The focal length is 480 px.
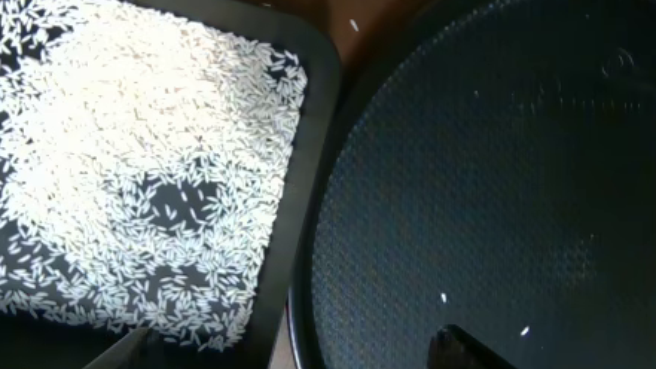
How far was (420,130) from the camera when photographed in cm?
27.3

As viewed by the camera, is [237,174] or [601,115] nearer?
[237,174]

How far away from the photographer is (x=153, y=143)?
243 millimetres

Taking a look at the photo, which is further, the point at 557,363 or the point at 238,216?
the point at 557,363

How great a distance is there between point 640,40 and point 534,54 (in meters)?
0.069

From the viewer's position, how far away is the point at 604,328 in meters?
0.315

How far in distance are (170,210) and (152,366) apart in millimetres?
167

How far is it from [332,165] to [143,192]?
10.0cm

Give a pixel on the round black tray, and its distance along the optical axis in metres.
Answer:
(490,136), 0.282 metres

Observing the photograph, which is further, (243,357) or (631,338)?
(631,338)

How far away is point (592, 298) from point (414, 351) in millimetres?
119

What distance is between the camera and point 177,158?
0.807 ft

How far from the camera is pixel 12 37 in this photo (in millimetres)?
222

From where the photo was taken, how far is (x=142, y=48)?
0.773 ft

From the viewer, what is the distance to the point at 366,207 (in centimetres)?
27.2

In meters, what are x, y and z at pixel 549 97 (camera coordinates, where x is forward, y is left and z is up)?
(0.287, -0.128, 0.051)

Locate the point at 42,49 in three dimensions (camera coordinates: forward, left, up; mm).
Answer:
(226, 140, 66)

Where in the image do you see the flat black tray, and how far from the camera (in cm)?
(310, 195), 25.9 cm

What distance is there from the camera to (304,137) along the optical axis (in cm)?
25.5
